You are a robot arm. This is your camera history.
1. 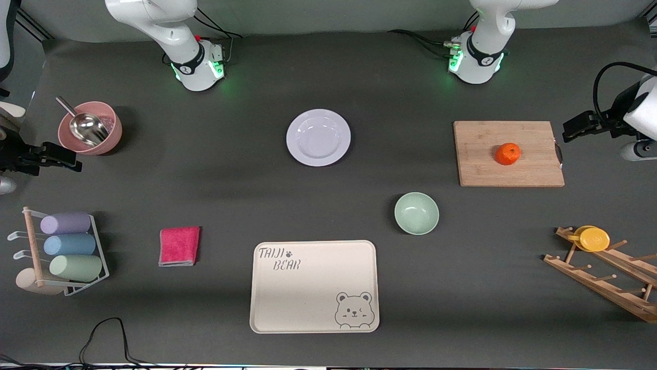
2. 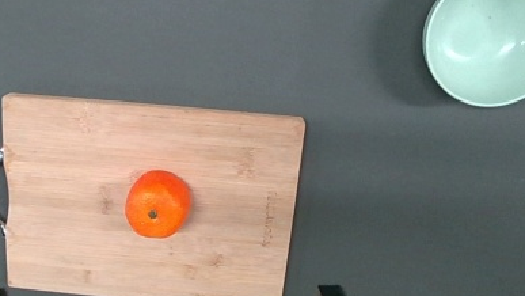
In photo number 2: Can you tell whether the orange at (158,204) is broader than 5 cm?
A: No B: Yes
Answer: B: Yes
